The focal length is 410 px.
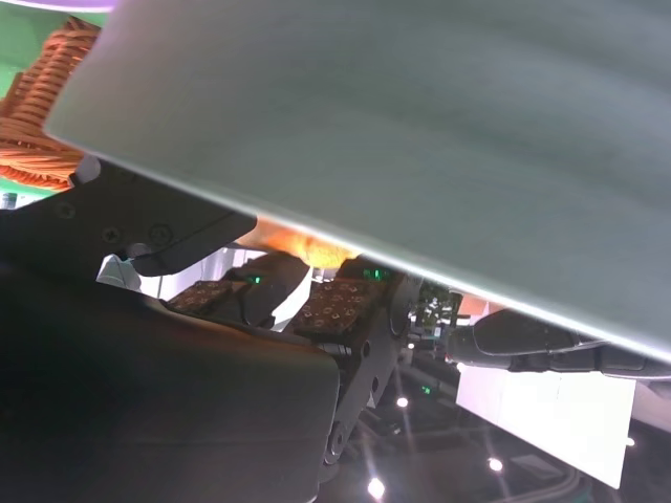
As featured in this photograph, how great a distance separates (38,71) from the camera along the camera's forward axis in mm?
210

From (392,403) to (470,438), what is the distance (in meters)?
1.14

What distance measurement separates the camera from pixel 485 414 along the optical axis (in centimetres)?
268.5

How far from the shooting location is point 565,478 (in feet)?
13.66

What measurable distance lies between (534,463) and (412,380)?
5.811 feet

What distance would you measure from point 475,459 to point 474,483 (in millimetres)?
473

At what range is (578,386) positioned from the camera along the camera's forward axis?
217.2 centimetres

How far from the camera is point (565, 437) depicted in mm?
2214

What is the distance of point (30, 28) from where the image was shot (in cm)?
23.6

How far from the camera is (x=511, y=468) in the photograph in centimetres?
451.8

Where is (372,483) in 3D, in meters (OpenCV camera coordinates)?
(0.322, 2.297, 3.986)

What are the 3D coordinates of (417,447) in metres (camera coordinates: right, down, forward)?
(0.912, 2.319, 4.758)

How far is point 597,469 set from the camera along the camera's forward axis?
2064 millimetres

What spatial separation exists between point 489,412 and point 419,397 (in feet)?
10.84

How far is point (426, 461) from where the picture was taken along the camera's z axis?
14.792 ft

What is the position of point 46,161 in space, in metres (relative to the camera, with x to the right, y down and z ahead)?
(-0.136, -0.041, 0.187)

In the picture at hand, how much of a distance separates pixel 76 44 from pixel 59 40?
0.01m
